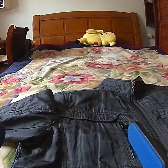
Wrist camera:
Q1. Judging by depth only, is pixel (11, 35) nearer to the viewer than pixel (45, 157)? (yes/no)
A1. No

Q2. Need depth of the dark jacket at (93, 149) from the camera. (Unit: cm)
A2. 23.8 cm or so.

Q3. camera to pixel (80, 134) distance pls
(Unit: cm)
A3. That's 26.7 cm.

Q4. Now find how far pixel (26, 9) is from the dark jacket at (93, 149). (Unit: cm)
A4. roughly 201.3 cm

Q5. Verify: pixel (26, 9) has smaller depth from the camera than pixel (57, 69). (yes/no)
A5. No

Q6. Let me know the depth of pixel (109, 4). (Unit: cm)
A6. Its depth is about 176.1 cm.

